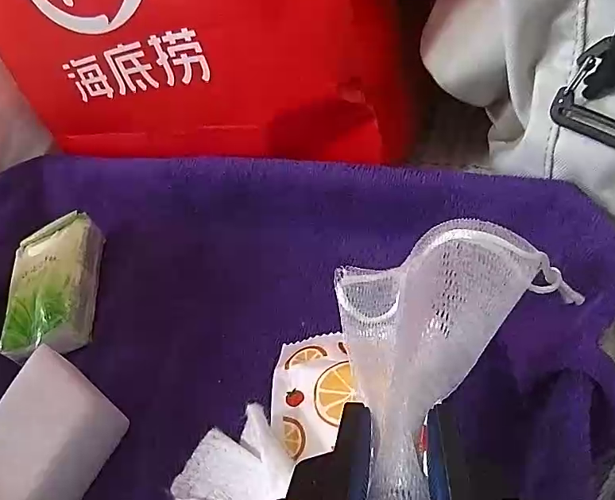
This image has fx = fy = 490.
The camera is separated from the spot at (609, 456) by 11.7 cm.
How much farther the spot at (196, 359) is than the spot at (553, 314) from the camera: 6.2 cm.
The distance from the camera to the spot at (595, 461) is 11.5 cm.
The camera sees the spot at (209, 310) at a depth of 21.6 cm.
